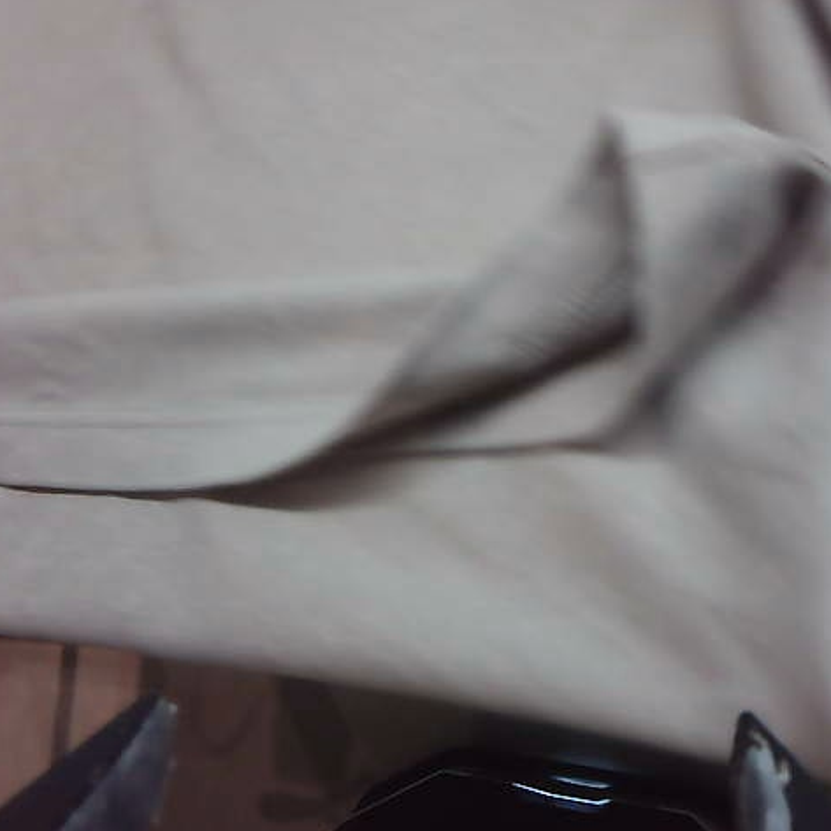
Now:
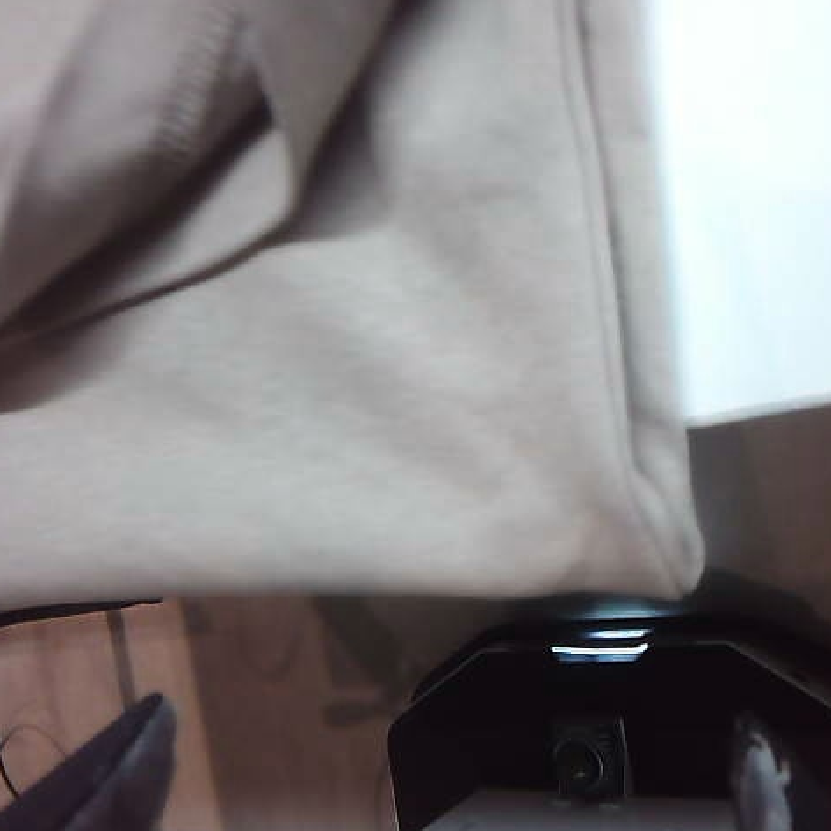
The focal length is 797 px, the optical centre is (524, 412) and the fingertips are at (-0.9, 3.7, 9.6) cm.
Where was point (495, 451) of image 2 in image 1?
[724, 647]
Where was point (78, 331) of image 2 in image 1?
[365, 464]
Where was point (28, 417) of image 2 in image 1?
[300, 518]
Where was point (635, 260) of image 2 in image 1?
out of view
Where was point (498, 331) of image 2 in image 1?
[745, 561]
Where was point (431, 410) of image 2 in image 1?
[672, 603]
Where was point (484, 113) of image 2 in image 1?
[775, 415]
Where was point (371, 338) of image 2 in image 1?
[632, 537]
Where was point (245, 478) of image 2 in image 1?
[494, 616]
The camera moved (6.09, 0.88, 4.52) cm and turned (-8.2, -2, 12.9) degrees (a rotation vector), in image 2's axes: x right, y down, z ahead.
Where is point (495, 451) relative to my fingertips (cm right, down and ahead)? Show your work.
Match in image 1: (724, 647)
Lens distortion: small
Corrected for the turn = (724, 647) rotated by (8.2, 2, -12.9) degrees = (782, 478)
Parallax in x = 782 - 495 = 287 px
Pixels from centre = 782 - 524 = 258 px
Depth = (focal length * move right - pixels from centre * move ahead) / parallax = (797 * 6.09 - 258 * 4.52) / 287 = (4853.73 - 1166.16) / 287 = 3687.57 / 287 = 12.8 cm
Right of the camera = (x - centre x) * depth / focal length = (495 - 524) * 12.8 / 797 = -0.5 cm
Down from the camera = (y - centre y) * depth / focal length = (451 - 412) * 12.8 / 797 = 0.6 cm
Offset = (right, down, depth) - fingertips = (-0.5, 0.6, 12.8) - (-0.9, 3.7, 9.6) = (0.4, -3.1, 3.2) cm
Would closing now pinch that exact spot? no
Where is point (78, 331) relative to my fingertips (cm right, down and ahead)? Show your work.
Match in image 1: (365, 464)
Lens distortion: small
Corrected for the turn = (365, 464) rotated by (8.2, 2, -12.9) degrees = (397, 382)
Parallax in x = 397 - 78 = 319 px
Pixels from centre = 397 - 524 = -127 px
Depth = (focal length * move right - pixels from centre * move ahead) / parallax = (797 * 6.09 - (-127) * 4.52) / 319 = (4853.73 - (-574.04)) / 319 = 5427.77 / 319 = 17.0 cm
Right of the camera = (x - centre x) * depth / focal length = (78 - 524) * 17.0 / 797 = -9.5 cm
Down from the camera = (y - centre y) * depth / focal length = (331 - 412) * 17.0 / 797 = -1.7 cm
Offset = (right, down, depth) - fingertips = (-9.5, -1.7, 17.0) - (-0.9, 3.7, 9.6) = (-8.6, -5.4, 7.4) cm
Would closing now pinch that exact spot? no
